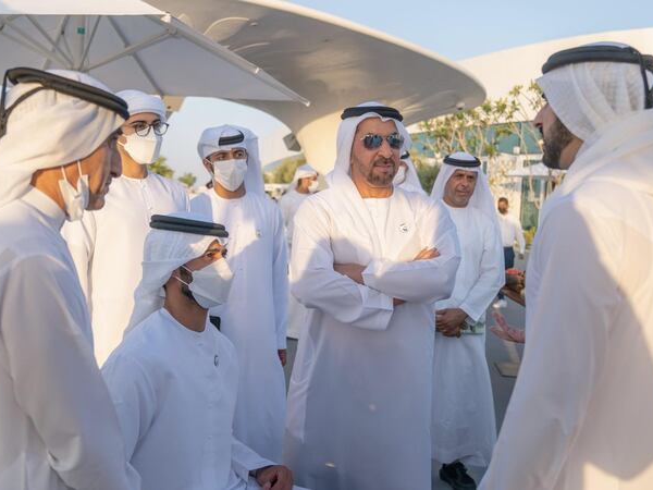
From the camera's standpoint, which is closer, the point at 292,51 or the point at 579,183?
the point at 579,183

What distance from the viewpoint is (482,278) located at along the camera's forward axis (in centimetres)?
529

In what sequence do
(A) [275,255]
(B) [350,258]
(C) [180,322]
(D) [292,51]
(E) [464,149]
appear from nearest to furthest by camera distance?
1. (C) [180,322]
2. (B) [350,258]
3. (A) [275,255]
4. (D) [292,51]
5. (E) [464,149]

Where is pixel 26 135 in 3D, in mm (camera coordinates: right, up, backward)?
(-709, 259, -1761)

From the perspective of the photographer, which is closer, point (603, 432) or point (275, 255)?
point (603, 432)

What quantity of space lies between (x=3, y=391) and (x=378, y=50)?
2239 cm

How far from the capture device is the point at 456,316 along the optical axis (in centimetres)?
501

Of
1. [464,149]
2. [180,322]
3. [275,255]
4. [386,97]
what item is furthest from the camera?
[464,149]

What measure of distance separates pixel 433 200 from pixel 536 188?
38861mm

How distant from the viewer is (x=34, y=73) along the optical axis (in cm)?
181

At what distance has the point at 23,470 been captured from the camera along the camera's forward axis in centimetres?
170

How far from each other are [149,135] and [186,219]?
1.44m

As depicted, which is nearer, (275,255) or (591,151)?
(591,151)

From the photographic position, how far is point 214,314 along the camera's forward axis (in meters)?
4.39

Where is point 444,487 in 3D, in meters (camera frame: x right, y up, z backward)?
(0.76, -1.55, -4.82)

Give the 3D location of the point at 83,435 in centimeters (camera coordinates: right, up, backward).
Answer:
(-56, -44, -172)

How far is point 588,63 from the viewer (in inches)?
83.1

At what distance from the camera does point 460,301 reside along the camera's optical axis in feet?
17.0

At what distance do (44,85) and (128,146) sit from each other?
2.34 metres

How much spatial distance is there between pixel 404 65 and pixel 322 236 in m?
21.8

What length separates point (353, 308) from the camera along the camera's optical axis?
3.47 meters

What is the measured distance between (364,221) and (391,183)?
0.29 metres

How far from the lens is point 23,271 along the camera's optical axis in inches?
64.6
